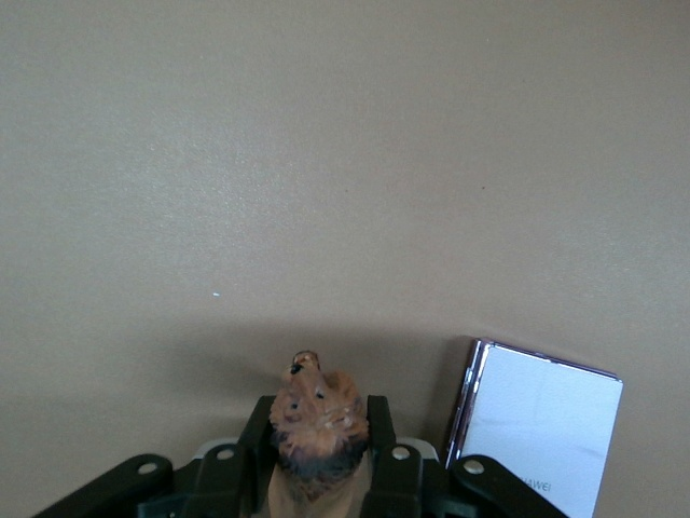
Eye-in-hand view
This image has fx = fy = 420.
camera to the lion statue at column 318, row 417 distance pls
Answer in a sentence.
From the look of it, the lion statue at column 318, row 417 is 12.5 cm from the camera.
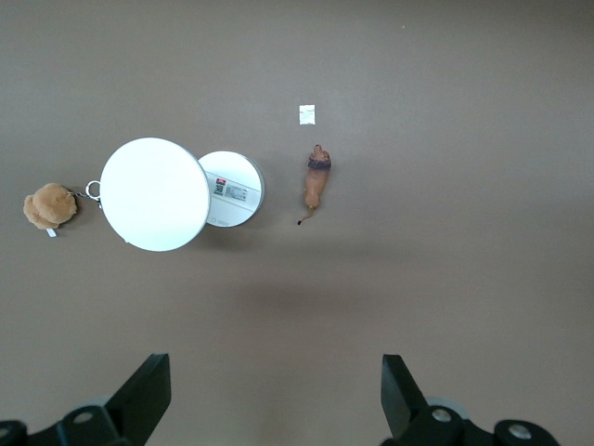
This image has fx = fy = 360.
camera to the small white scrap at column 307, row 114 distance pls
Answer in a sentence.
From the look of it, the small white scrap at column 307, row 114 is 56.7 cm from the camera.
